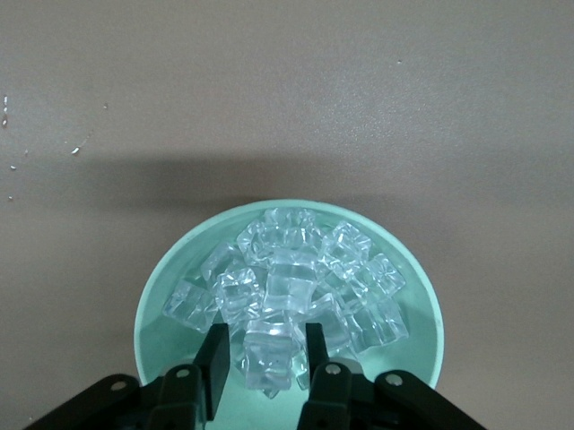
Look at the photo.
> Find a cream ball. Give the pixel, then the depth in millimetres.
I don't see a cream ball.
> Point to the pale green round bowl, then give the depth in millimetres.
(160, 283), 154 millimetres
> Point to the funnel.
This image doesn't seem to have a funnel in it.
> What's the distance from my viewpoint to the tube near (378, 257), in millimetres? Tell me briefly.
There isn't a tube in this view.
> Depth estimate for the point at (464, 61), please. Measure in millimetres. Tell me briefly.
The camera is 174 millimetres from the point at (464, 61).
